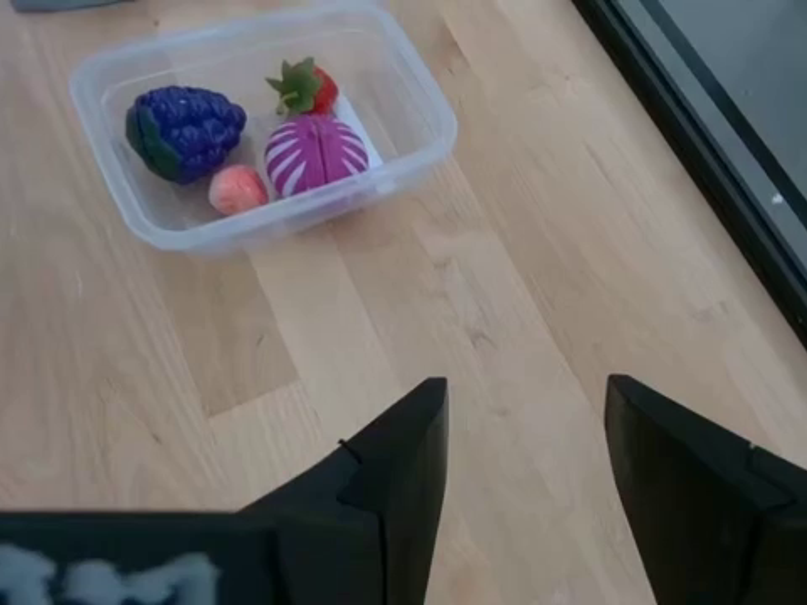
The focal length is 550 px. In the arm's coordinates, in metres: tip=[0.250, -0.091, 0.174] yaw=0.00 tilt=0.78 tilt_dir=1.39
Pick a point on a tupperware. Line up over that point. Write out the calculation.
Tupperware: pixel (253, 126)
Where the gripper would land: (427, 484)
Error right in the image ~ -0.114 m
Error up in the image ~ 0.201 m
Image right, in the arm's axes = (cos(yaw), sin(yaw)) = (cos(0.00), sin(0.00)) = (1.000, 0.000)
Image up, in the arm's axes = (-sin(yaw), cos(yaw)) = (0.000, 1.000)
Move = error right * image right + error up * image up = -0.114 * (1.000, 0.000) + 0.201 * (0.000, 1.000) = (-0.114, 0.201) m
Goal = tip + move = (0.250, -0.091) + (-0.114, 0.201) = (0.136, 0.110) m
Distance to move = sqrt((-0.114)**2 + 0.201**2) = 0.231 m
Lined up already (within 0.02 m)? 0.231 >= 0.02, so no
